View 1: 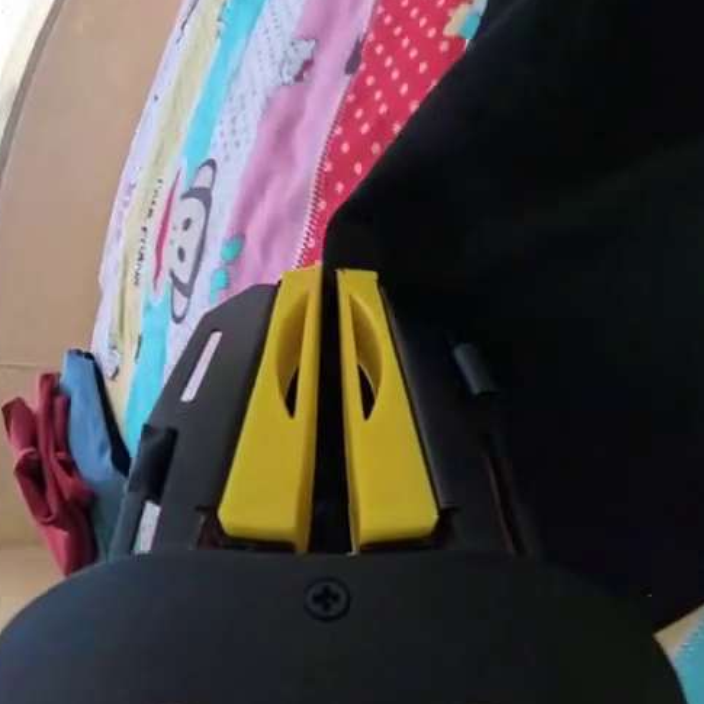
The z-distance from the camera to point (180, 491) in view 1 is 2.6 inches.
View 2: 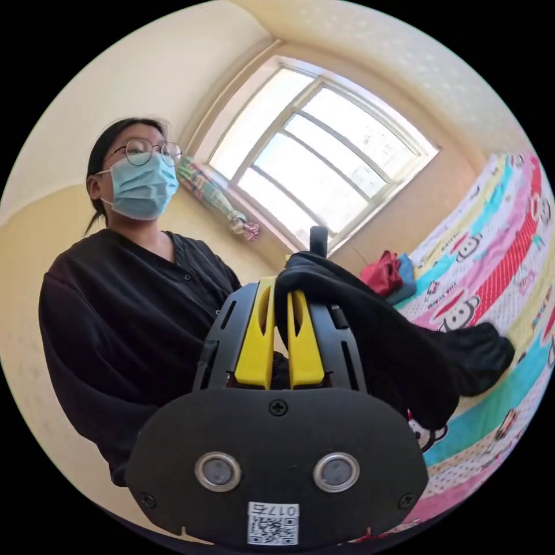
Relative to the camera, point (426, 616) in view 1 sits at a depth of 1.9 inches.
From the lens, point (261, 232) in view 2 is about 72.4 inches away.
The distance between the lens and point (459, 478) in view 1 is 2.8 inches.
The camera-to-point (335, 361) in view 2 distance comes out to 2.5 inches.
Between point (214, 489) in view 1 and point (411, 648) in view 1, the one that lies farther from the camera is point (214, 489) in view 1.
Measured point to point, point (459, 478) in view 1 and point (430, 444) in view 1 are 0.3 inches apart.
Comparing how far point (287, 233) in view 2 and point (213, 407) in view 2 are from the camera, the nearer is point (213, 407) in view 2.
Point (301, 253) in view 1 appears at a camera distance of 13.4 inches.
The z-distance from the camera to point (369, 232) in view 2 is 55.1 inches.
